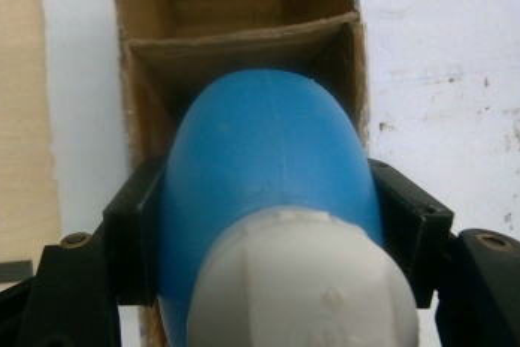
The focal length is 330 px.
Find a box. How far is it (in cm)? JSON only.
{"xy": [178, 20], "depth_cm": 28.9}
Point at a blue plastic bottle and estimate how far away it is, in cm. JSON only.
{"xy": [266, 153], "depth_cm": 7.6}
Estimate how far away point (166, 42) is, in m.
0.130
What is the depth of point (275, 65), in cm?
17.7
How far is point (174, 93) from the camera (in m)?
0.223
